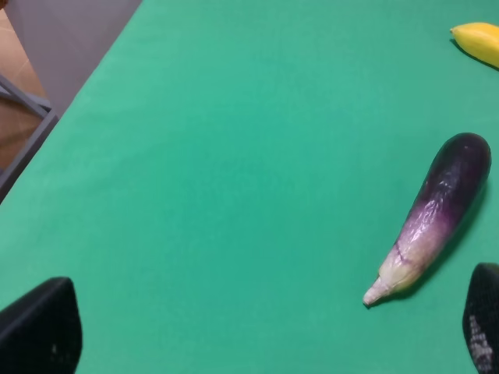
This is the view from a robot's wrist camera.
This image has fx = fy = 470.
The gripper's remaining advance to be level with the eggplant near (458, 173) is 23.3cm.
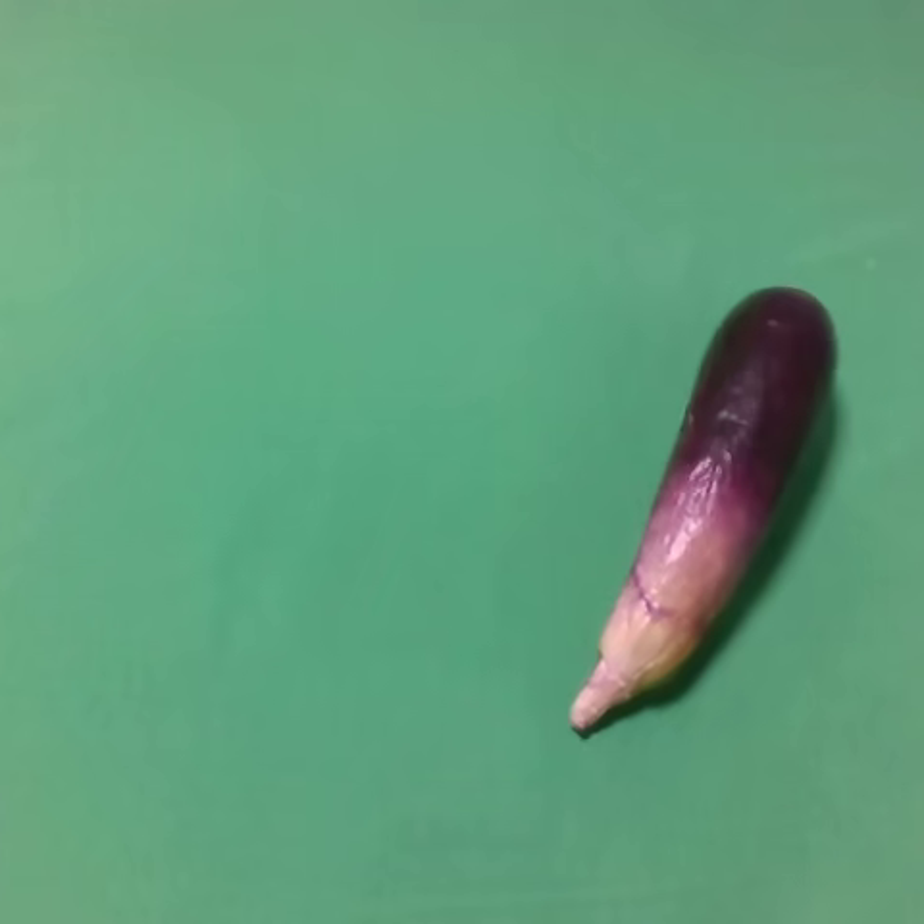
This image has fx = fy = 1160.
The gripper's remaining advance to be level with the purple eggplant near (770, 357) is 25.6cm.
